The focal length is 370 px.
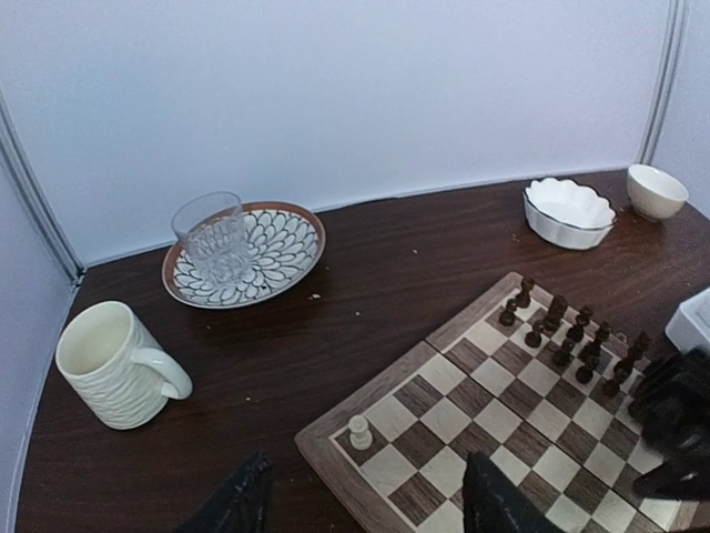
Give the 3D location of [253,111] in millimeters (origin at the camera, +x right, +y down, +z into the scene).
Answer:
(-153, -226, 461)

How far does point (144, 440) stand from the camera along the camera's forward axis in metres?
0.29

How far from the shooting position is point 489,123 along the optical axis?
0.56 m

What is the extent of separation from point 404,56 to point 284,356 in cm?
42.4

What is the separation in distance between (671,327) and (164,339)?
1.891 feet

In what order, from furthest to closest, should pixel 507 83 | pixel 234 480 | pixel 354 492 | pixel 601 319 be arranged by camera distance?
pixel 507 83 > pixel 601 319 > pixel 354 492 > pixel 234 480

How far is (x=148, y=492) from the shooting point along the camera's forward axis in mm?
248

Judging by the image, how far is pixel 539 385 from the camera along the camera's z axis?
0.28 m

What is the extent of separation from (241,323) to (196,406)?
108mm

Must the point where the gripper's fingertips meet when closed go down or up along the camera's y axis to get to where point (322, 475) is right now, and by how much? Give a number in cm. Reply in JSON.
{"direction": "down", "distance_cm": 9.1}

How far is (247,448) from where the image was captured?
0.935 feet

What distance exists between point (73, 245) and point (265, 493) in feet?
2.06

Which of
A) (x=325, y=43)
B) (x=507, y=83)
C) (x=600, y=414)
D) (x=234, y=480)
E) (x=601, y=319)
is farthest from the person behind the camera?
(x=507, y=83)

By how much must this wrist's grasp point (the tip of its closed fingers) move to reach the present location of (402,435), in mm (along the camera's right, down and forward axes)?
(27, 67, 172)

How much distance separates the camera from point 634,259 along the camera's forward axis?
1.423 feet

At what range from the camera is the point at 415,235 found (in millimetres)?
494

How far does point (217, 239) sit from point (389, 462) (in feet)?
0.92

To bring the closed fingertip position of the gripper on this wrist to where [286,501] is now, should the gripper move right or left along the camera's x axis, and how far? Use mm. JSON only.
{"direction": "left", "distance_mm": 62}

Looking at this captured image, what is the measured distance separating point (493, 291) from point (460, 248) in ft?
0.36

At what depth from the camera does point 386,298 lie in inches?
16.12

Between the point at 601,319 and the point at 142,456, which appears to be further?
the point at 601,319

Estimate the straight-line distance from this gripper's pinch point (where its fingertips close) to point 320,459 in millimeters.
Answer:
184

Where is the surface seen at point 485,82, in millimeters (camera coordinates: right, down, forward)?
(188, -304, 511)

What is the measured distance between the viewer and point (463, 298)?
40.3cm

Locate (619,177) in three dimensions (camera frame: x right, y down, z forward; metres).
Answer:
(0.516, -0.203, 0.621)

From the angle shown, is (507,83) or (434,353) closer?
(434,353)

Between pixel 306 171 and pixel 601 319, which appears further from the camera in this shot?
pixel 306 171
